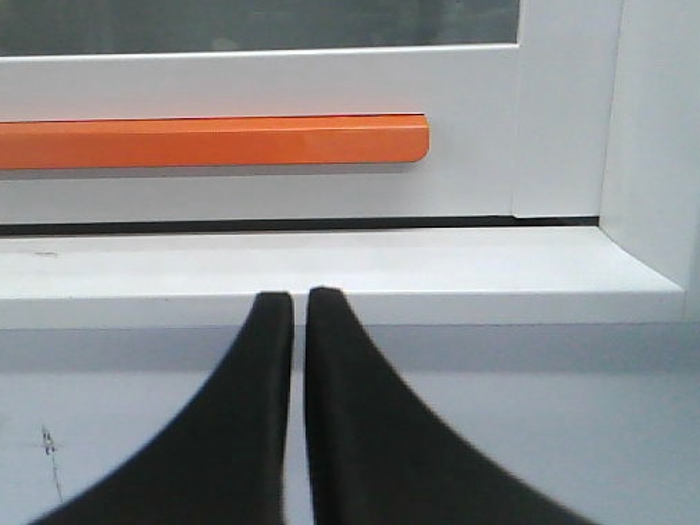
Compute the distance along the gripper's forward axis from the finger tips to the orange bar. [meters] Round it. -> About 0.27 m
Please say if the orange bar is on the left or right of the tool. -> Right
